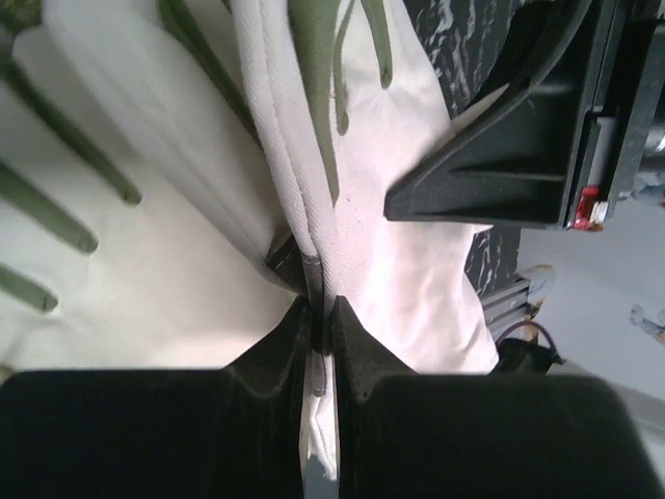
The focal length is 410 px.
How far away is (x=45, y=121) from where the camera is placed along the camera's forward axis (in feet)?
0.577

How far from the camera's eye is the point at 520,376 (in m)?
0.034

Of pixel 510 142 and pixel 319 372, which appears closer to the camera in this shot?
pixel 319 372

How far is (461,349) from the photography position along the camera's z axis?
23.0 cm

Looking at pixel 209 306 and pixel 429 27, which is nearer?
pixel 209 306

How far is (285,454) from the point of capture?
2.43 inches

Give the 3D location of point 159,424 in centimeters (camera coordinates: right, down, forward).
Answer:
(-1.3, 1.3, 3.1)

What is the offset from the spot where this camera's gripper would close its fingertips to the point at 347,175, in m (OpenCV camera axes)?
(0.011, -0.052, 0.024)

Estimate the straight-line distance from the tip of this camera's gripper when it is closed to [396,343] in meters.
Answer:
0.087

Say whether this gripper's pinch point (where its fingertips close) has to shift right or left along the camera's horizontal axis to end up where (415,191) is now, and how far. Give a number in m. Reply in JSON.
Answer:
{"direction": "right", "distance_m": 0.044}

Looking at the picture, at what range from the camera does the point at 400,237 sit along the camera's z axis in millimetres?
209

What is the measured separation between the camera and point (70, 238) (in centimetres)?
19.7

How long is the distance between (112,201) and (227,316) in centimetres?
9.5

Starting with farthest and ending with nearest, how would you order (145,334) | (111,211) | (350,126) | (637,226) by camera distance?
(637,226), (145,334), (111,211), (350,126)

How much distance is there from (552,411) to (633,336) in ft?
2.447

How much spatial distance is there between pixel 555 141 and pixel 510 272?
0.528 m

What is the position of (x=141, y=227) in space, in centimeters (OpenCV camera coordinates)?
(-9.8, -1.4, 21.7)

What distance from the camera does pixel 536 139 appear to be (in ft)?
0.610

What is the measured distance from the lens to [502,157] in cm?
18.9

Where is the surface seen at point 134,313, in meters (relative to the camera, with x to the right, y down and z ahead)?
(-0.105, 0.033, 0.223)

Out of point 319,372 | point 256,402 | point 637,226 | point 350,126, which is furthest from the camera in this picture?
point 637,226

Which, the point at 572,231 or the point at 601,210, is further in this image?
the point at 572,231

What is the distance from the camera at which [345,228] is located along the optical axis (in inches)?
6.86

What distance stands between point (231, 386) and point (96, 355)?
0.703 ft

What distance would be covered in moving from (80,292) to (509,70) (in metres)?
0.236

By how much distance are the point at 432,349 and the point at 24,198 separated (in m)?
0.216

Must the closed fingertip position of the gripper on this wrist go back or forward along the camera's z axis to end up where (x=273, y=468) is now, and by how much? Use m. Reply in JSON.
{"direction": "back", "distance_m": 0.090}
